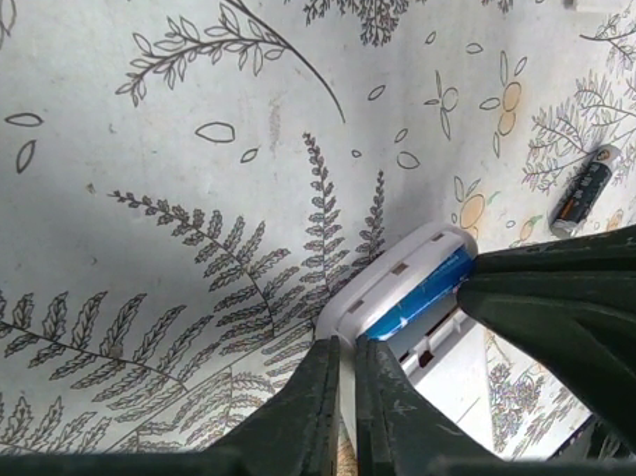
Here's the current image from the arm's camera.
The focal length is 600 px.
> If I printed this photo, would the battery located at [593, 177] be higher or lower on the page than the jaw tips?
In the photo, the battery located at [593, 177] appears higher than the jaw tips.
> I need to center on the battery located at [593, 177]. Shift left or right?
The battery located at [593, 177]? right.
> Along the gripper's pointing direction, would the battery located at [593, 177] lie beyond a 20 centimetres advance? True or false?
false
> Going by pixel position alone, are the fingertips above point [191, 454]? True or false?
True.
